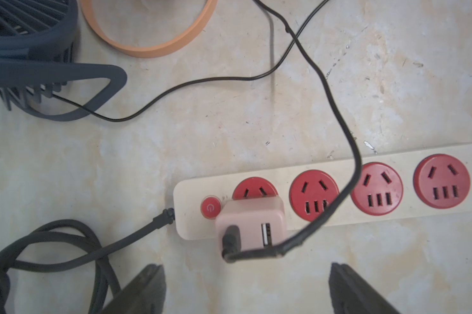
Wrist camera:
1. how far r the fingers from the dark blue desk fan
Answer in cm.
My estimate: 19.6 cm.
